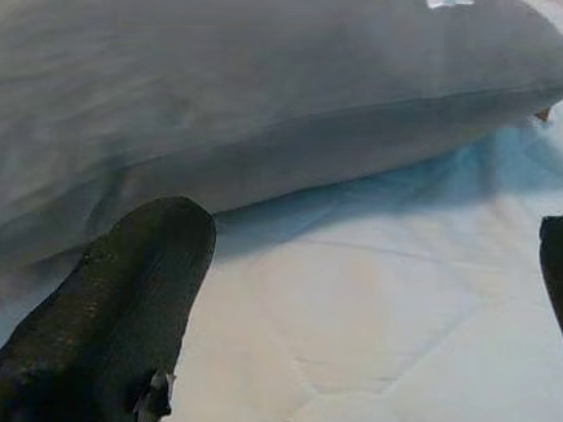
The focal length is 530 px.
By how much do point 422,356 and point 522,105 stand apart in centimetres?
15.7

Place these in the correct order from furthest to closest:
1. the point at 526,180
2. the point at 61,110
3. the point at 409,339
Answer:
the point at 526,180
the point at 409,339
the point at 61,110

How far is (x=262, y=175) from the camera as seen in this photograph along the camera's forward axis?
1.043 ft

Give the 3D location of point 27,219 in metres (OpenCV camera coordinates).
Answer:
(-0.133, 0.004, 0.293)

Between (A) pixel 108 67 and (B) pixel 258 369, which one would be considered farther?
(B) pixel 258 369

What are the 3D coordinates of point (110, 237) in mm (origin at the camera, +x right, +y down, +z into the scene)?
(-26, 4, 84)

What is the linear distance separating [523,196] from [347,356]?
6.53 inches

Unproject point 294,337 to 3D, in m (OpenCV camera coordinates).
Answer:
(0.008, 0.075, 0.317)

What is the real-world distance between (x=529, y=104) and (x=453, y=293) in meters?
0.121

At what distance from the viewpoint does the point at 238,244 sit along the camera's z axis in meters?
0.366

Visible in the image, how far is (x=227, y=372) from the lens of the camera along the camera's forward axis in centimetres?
31.3

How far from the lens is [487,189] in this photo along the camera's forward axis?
359 mm

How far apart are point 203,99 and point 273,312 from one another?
5.31 inches

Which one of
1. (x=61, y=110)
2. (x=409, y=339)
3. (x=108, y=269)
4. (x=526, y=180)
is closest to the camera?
(x=108, y=269)

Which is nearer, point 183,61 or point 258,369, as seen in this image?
point 183,61

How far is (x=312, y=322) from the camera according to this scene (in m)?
0.320

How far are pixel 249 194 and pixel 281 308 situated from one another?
0.073m

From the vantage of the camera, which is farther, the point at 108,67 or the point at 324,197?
the point at 324,197

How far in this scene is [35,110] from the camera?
0.916ft

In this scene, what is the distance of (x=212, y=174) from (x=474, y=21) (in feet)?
0.562

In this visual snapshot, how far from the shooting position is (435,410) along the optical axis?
0.281 m

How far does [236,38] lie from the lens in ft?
0.920

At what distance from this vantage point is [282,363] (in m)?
0.309
